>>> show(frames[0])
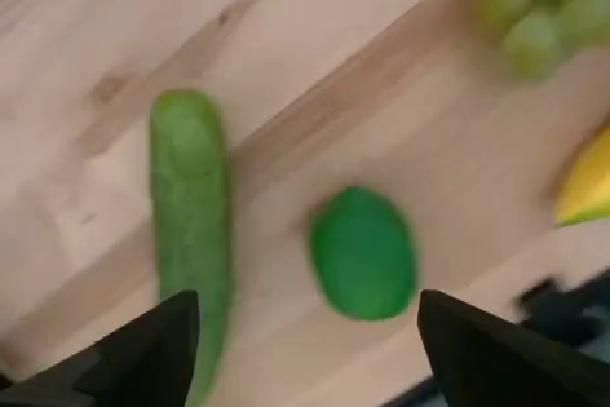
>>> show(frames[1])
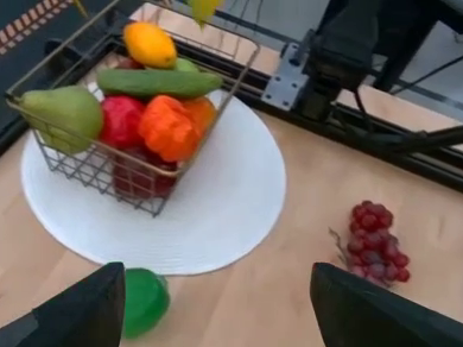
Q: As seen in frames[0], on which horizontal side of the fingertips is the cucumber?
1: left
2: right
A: 1
